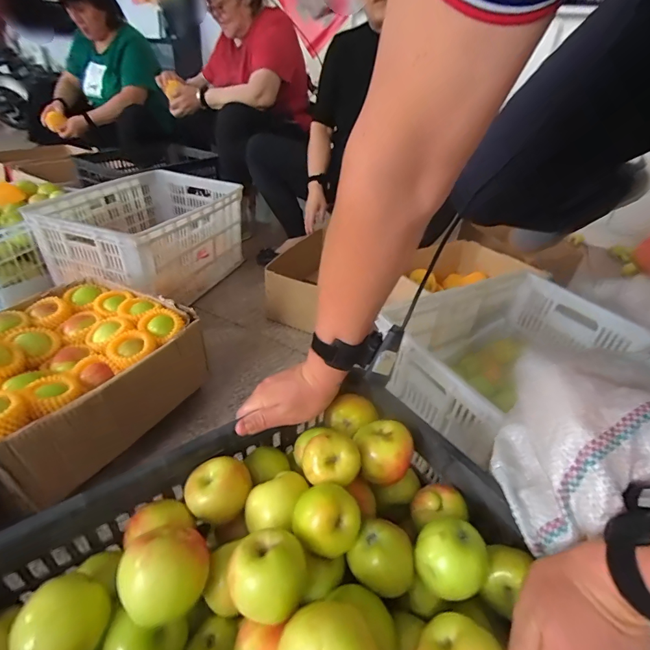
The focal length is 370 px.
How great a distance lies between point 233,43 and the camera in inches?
54.02

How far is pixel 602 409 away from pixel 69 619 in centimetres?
48.0

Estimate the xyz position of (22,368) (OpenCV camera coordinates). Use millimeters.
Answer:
(-500, 72, 615)

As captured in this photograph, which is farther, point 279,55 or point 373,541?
point 279,55

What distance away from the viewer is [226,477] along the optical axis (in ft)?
1.232

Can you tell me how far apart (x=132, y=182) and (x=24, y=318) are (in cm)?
67.5

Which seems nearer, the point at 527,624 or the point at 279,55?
the point at 527,624

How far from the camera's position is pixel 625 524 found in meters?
0.283

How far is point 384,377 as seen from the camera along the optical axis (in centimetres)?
42.2

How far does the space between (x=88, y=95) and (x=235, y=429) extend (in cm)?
211.6

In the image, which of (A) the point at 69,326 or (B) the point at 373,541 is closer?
(B) the point at 373,541

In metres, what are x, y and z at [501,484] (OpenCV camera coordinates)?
(0.182, 0.164, 0.382)

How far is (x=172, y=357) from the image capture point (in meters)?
0.670

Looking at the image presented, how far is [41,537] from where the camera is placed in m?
0.331

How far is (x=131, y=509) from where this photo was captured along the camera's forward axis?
37.5 cm

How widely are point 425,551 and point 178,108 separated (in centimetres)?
156.3

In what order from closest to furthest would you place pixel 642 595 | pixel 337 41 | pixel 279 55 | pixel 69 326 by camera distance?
pixel 642 595
pixel 69 326
pixel 337 41
pixel 279 55

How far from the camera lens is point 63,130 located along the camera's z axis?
1601 mm

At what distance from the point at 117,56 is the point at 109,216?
3.536 feet

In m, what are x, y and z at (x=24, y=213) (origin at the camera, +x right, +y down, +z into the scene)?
(-0.742, -0.277, 0.921)

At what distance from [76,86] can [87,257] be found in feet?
4.508

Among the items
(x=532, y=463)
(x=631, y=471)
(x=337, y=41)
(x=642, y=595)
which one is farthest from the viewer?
(x=337, y=41)

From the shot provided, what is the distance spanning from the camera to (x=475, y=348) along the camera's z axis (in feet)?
2.808
